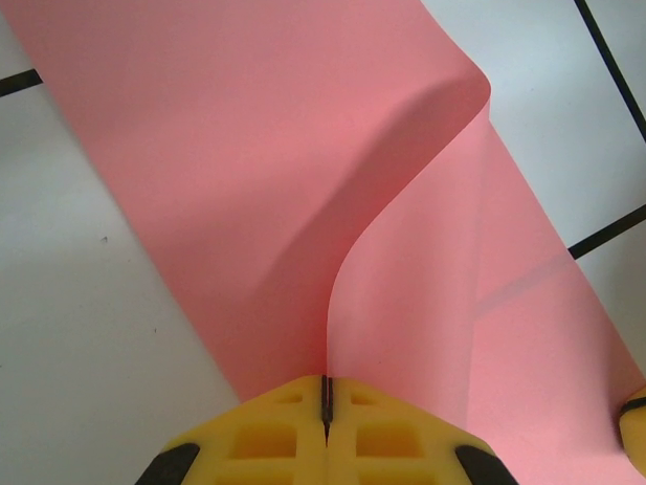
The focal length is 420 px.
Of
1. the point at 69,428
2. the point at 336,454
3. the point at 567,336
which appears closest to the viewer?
the point at 336,454

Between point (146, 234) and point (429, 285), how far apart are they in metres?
0.07

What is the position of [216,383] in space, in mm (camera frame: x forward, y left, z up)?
(98, 25, -34)

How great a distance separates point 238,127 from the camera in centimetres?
10.6

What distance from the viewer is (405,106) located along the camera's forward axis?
11.5 cm

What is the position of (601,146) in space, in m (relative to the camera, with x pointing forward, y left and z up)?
(0.125, -0.085, 0.029)

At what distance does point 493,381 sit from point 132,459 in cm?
9.2

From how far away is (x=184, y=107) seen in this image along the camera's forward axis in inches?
4.09

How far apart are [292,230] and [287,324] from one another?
2.3 centimetres

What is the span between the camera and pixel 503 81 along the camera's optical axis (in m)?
0.12

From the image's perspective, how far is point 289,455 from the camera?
72 millimetres

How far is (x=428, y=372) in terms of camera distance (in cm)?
10.4

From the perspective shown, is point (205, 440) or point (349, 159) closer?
point (205, 440)

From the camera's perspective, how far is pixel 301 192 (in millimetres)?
107

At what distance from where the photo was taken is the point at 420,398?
0.336 ft

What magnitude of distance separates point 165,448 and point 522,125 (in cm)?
12.1

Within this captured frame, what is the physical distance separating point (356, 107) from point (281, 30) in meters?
0.03

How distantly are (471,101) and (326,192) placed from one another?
0.168 ft

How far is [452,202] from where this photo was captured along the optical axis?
111 millimetres

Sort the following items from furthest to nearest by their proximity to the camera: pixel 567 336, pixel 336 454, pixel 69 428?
pixel 567 336
pixel 69 428
pixel 336 454

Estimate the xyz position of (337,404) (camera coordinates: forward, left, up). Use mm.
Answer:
(77, -3, -30)

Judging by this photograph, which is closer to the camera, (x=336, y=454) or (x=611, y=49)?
(x=336, y=454)

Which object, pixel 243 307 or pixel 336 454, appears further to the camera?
pixel 243 307
